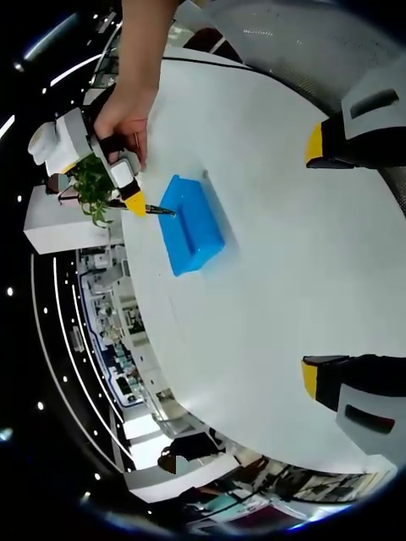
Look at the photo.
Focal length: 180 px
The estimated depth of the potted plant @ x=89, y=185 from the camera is 50.2 cm.
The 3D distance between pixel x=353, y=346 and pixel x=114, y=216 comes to 304.0 cm.
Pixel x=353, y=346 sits 14.5 cm from the camera.
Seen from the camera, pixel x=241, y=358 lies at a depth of 30.5 cm.
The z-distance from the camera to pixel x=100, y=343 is 392.1 cm.
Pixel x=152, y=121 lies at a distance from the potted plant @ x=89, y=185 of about 36.3 cm.
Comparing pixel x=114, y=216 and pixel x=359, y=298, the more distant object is pixel x=114, y=216.
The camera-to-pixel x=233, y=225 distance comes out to 27.6 cm.
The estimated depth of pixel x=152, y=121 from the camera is 52.3 cm.
